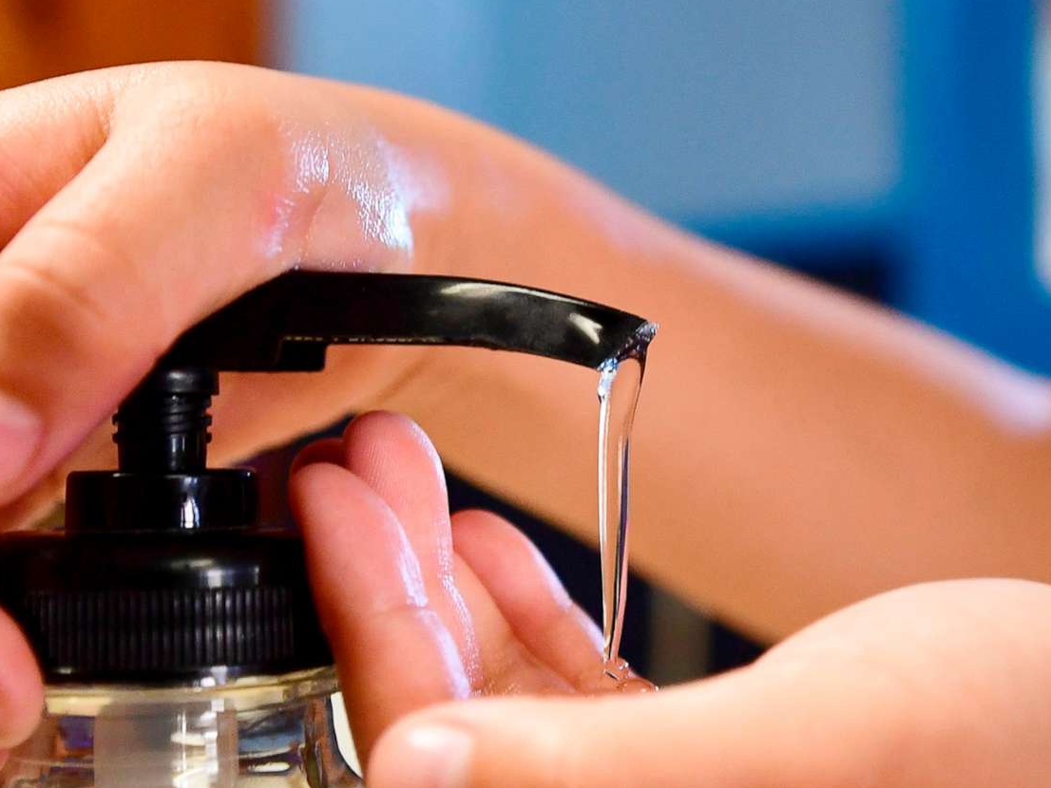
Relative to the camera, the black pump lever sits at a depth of 10.5 inches.
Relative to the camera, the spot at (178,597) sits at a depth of 10.2 inches.
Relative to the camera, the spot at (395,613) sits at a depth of 10.7 inches.
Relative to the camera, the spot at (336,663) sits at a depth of 10.8 inches.
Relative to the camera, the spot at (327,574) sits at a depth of 10.7 inches.
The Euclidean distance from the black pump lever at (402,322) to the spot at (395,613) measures 1.3 inches.
